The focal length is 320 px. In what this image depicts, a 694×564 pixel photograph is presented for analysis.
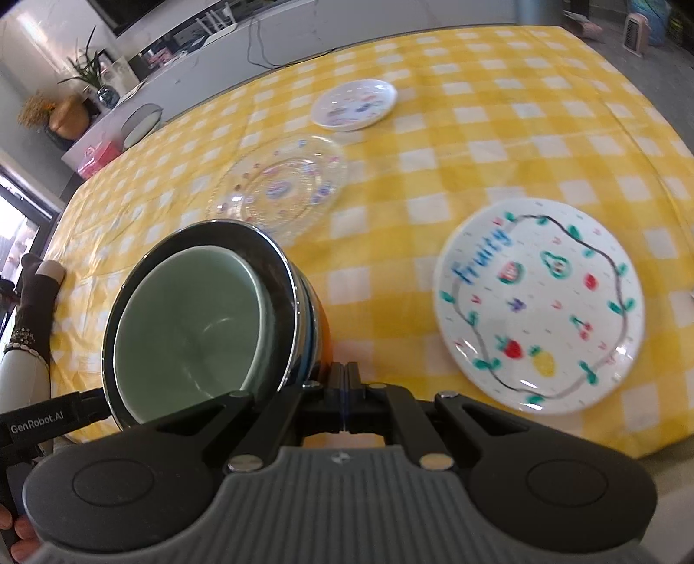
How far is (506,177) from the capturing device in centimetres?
23.0

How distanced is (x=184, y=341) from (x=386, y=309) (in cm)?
12.9

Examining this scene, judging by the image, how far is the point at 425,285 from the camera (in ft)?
0.706

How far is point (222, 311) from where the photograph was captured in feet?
0.527

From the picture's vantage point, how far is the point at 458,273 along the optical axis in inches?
7.92

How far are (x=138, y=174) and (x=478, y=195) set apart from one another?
21.32 inches

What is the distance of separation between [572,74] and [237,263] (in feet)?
1.451

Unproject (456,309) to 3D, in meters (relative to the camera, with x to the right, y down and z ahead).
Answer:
(0.070, 0.011, 0.192)

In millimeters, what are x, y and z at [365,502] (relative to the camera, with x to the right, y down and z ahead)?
(4, 35, 46)

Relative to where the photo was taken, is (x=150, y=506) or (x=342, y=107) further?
(x=342, y=107)

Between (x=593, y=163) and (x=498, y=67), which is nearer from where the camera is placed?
(x=593, y=163)

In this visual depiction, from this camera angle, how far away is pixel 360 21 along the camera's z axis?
1.168 m

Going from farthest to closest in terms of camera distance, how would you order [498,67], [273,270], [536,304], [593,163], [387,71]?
1. [387,71]
2. [498,67]
3. [593,163]
4. [536,304]
5. [273,270]

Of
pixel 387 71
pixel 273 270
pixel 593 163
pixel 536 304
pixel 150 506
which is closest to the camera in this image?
pixel 150 506

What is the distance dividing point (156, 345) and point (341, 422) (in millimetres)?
115

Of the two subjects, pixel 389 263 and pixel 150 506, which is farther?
pixel 389 263

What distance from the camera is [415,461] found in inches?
2.24

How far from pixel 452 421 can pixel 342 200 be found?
8.96 inches

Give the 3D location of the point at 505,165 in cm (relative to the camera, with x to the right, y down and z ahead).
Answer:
(13.7, -10.7, 23.5)

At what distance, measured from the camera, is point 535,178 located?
0.726 ft

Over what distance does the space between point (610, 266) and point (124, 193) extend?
0.653 metres

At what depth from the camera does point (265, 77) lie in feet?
1.523

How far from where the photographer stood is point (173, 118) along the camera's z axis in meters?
1.605
